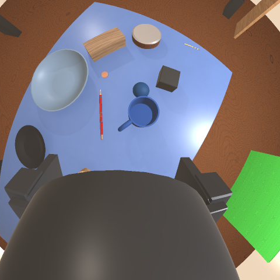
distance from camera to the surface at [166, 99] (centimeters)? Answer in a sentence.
The surface at [166, 99] lies at roughly 35.3 cm from the camera.
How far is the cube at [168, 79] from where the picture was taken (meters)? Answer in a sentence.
Looking through the camera, the cube at [168, 79] is about 0.301 m away.
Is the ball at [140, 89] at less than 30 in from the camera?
Yes.
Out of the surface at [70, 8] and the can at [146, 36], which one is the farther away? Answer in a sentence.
Looking at the surface at [70, 8] and the can at [146, 36], the one further back is the surface at [70, 8].
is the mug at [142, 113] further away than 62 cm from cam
No.
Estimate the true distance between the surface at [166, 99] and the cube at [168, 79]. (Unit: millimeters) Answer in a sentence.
A string stretched from the surface at [166, 99] to the cube at [168, 79] would measure 64 mm.
